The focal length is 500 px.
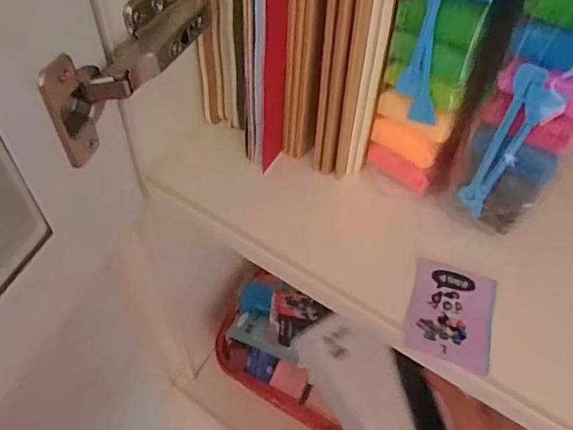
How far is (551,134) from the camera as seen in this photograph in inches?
9.83

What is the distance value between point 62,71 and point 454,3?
0.18 metres

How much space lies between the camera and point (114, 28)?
23.4 cm

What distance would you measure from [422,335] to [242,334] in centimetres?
32.3

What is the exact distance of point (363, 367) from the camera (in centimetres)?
43.2

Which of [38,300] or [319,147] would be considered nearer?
[38,300]

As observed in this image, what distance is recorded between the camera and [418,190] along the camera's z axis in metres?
0.32

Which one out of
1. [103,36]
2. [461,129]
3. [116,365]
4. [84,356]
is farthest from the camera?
[116,365]

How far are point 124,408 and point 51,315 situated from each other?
379 millimetres

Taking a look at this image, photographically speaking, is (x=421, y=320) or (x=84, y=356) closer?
(x=421, y=320)

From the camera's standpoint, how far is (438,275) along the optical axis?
11.95 inches

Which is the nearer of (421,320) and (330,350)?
(421,320)

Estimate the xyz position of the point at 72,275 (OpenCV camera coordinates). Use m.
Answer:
(-0.127, 0.035, 0.291)

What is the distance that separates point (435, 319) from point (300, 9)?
0.18m

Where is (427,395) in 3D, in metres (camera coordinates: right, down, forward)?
(0.108, 0.139, 0.430)

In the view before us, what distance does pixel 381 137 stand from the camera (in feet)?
1.02

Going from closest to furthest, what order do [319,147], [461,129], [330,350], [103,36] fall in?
[103,36], [461,129], [319,147], [330,350]

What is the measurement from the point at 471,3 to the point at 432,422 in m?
0.33

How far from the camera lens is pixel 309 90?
0.29 meters

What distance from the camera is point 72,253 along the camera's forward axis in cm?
28.2

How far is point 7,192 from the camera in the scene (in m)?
0.24

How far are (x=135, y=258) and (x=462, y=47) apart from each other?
286mm

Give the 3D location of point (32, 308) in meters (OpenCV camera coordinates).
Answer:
(-0.136, 0.049, 0.262)
